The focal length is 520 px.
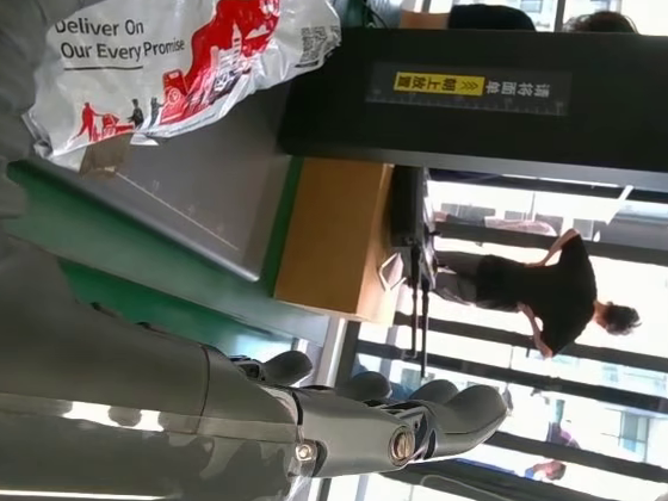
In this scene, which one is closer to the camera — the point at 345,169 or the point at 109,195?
the point at 109,195

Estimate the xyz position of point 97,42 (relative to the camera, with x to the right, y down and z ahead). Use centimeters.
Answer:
(-11.7, -10.3, 26.2)

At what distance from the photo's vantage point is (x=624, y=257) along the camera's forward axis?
3.07m

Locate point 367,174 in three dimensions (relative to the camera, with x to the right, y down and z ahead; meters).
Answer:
(0.046, -0.100, 0.680)

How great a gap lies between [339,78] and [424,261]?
0.928 ft

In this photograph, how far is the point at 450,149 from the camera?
51.9 centimetres

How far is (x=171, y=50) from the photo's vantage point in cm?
30.0

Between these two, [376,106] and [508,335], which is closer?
[376,106]

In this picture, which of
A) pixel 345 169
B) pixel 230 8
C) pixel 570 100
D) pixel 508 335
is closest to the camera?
pixel 230 8

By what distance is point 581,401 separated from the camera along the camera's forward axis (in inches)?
116.62

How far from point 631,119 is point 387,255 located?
0.37 m

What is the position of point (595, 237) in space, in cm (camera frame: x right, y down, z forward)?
(167.6, -8.0, 316.7)

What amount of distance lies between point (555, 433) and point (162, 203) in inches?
123.61

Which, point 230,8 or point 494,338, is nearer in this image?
point 230,8

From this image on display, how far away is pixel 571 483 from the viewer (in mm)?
2854

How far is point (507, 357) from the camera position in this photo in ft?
10.47

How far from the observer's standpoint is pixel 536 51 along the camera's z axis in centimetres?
51.6

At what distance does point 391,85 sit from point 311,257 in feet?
0.83

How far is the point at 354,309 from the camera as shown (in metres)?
0.68

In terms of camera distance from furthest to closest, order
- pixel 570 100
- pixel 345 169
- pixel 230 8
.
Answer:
pixel 345 169 → pixel 570 100 → pixel 230 8

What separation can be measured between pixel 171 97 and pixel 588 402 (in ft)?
10.66

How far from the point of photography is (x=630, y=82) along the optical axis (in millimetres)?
480

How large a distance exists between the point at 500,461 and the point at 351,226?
2845 mm
